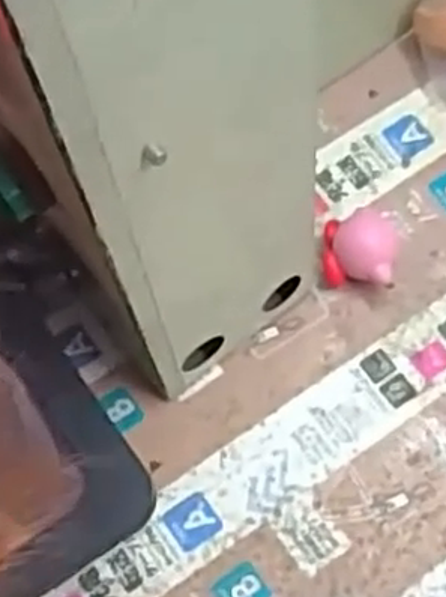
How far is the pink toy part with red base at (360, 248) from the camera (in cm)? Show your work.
Endpoints: (368, 208), (368, 285)
Actual span ~ 3.5 cm
Span in pixels = 285 - 208 = 77 px
Focal length ~ 970 px
Distance = focal length * actual span / span in pixels = 970 * 3.5 / 77 = 44.1 cm
